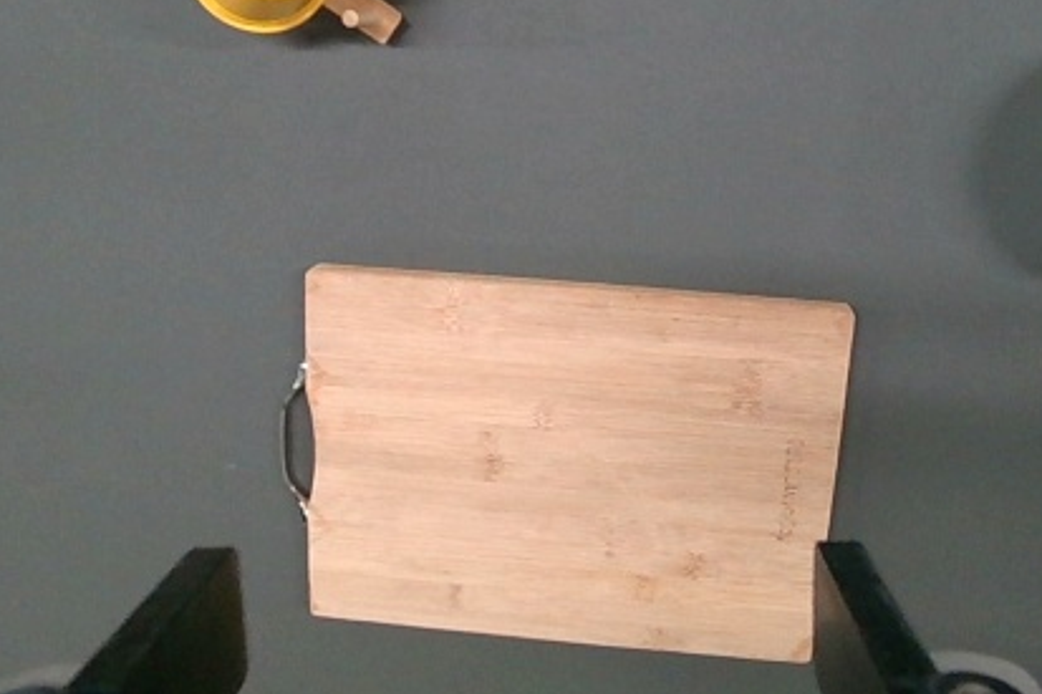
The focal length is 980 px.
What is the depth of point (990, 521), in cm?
61.2
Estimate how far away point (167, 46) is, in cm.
58.7
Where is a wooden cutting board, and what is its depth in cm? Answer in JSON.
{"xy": [561, 460], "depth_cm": 61.1}
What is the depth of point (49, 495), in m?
0.654
